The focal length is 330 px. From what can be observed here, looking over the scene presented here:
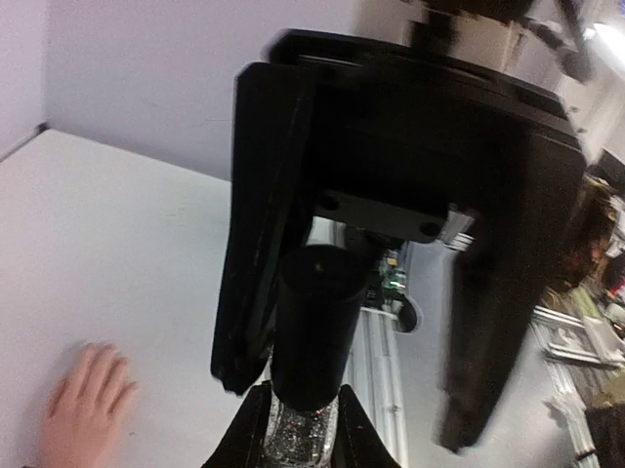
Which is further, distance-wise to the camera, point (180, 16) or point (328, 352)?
point (180, 16)

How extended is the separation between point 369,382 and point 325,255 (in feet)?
1.346

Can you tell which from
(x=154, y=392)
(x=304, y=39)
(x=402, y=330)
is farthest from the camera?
(x=402, y=330)

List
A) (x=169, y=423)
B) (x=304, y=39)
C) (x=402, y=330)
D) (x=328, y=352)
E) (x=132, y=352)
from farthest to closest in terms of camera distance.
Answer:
(x=402, y=330) → (x=132, y=352) → (x=169, y=423) → (x=304, y=39) → (x=328, y=352)

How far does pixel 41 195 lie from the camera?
0.464 meters

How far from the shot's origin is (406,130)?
89mm

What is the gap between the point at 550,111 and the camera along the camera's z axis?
7.8 cm

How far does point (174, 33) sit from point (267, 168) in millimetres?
646

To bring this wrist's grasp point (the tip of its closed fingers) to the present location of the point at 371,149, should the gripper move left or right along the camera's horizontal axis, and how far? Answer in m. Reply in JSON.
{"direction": "right", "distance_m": 0.020}

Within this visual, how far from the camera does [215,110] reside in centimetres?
63.7

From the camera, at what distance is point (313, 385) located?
6.5 cm

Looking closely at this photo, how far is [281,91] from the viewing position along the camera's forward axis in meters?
0.081

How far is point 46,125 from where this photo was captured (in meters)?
0.591

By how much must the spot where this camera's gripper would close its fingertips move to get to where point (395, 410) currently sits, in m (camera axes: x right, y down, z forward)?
(0.119, 0.188, 0.287)

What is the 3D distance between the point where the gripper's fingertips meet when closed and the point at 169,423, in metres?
0.297

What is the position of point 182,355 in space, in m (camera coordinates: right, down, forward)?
(-0.148, 0.155, 0.366)

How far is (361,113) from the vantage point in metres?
0.089

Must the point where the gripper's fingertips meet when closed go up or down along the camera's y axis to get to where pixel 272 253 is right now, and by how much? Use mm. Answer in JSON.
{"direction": "up", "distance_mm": 46}

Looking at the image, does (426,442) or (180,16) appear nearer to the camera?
(426,442)

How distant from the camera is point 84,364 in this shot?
304 mm

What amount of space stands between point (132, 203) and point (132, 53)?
0.333 m

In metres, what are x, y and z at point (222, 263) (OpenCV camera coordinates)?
(-0.126, 0.055, 0.502)

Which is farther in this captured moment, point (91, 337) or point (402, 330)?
point (402, 330)

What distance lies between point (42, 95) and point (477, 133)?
823 mm

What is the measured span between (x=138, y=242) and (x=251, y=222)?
18.34 inches

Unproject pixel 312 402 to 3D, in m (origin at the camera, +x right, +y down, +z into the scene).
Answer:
(0.002, 0.039, 0.067)

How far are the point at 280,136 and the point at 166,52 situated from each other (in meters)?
0.653
